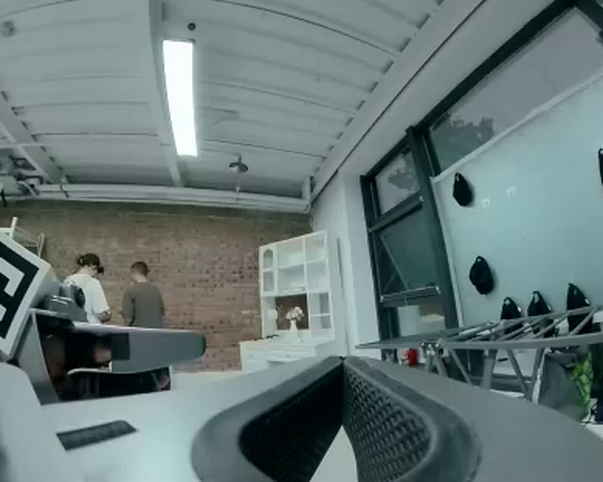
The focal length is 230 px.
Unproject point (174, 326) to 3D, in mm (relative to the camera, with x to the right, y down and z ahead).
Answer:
(-1623, 1054, 2775)

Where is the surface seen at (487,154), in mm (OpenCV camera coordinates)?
(1248, -610, 1243)

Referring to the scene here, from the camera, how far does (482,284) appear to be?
1.232 m

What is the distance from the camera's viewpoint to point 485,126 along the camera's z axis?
125.1 cm

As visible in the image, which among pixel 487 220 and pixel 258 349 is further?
pixel 258 349

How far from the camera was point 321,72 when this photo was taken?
5.641 ft

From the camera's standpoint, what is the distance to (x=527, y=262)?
979 mm

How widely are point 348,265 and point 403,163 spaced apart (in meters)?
1.241

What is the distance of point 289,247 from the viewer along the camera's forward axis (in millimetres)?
2818

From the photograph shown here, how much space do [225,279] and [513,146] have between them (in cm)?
329.5

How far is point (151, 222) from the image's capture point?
9.979 ft

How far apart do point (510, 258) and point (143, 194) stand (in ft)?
12.480

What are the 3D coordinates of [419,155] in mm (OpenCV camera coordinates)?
(1001, -752, 1801)

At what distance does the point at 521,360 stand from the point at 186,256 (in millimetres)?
3600

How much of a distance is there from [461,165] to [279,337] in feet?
8.470

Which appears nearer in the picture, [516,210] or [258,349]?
[516,210]

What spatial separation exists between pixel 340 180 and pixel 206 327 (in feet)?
8.150

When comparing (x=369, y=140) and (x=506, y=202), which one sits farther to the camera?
(x=369, y=140)

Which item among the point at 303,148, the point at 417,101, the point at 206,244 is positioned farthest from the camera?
the point at 206,244

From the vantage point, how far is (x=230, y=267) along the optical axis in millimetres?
3168

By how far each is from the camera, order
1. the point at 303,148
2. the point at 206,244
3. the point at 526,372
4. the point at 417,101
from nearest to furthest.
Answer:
the point at 526,372, the point at 417,101, the point at 303,148, the point at 206,244

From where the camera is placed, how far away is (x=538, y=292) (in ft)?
2.933

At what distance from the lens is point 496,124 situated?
116.5 centimetres
